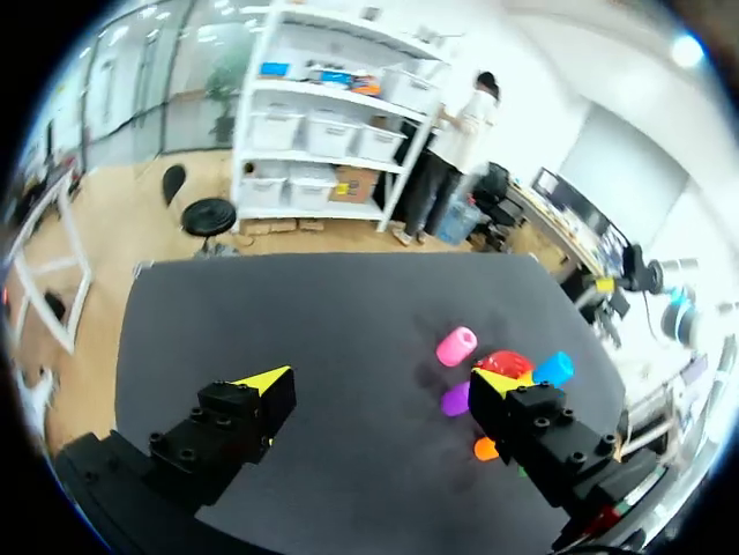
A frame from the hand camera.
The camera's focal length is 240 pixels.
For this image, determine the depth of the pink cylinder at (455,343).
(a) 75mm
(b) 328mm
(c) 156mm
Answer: b
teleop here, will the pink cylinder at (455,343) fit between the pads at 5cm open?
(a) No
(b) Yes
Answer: a
